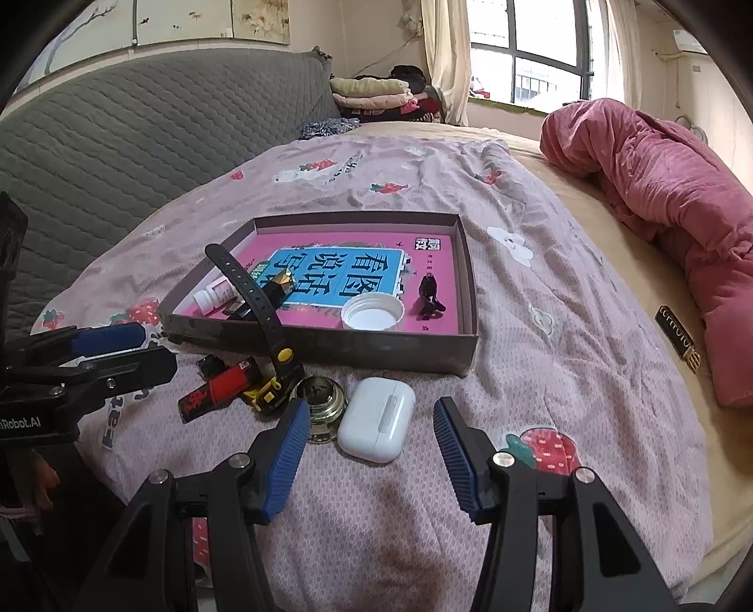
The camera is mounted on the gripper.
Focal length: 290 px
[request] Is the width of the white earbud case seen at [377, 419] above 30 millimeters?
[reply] Yes
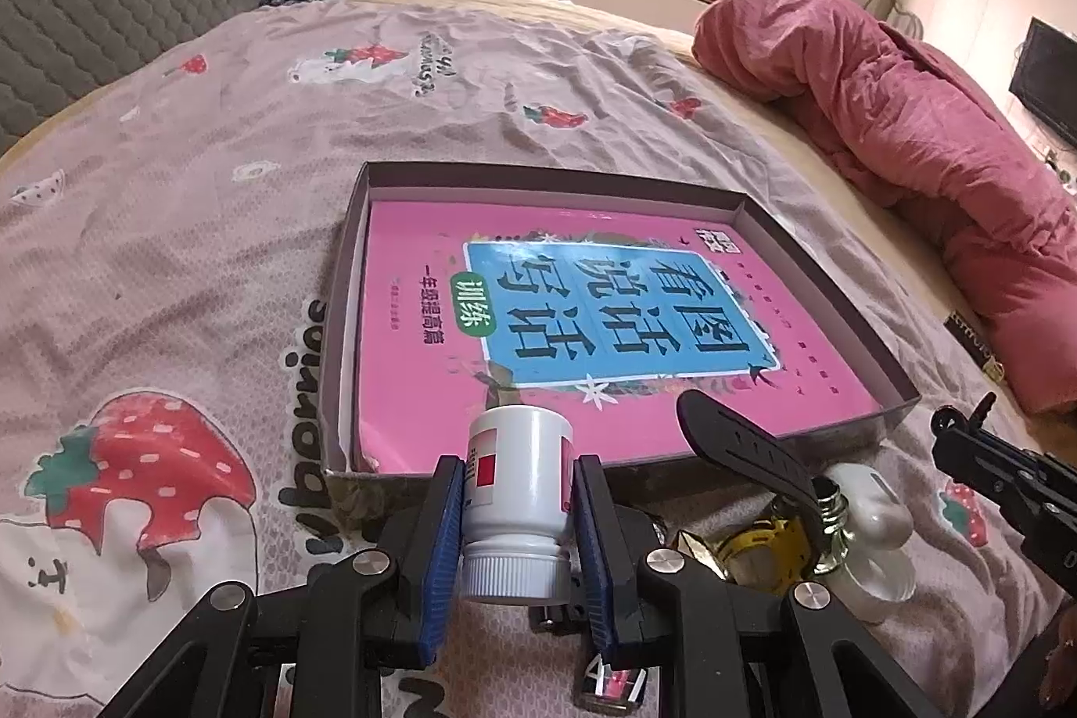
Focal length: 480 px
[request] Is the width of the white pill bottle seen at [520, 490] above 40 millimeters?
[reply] No
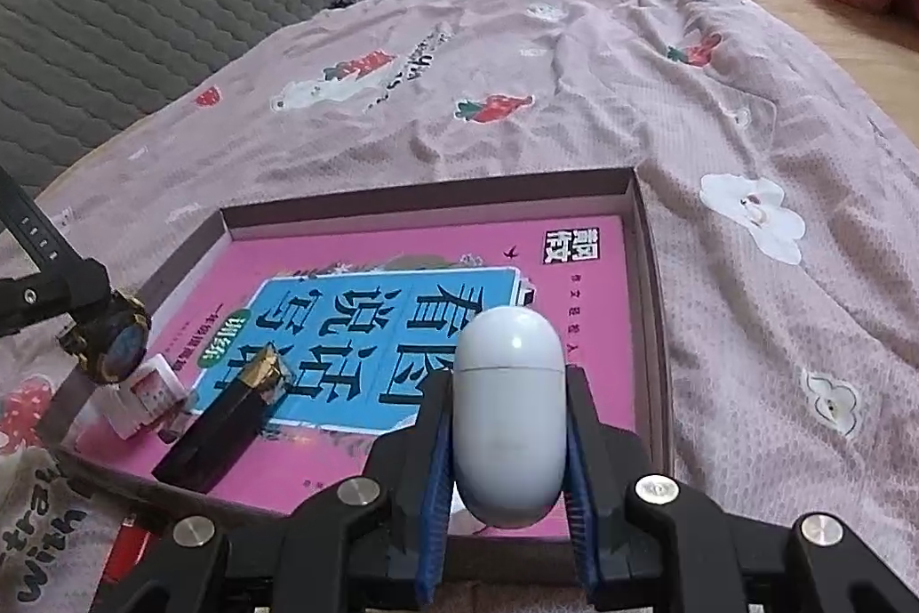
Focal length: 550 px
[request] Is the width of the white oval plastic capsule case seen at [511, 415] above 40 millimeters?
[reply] No
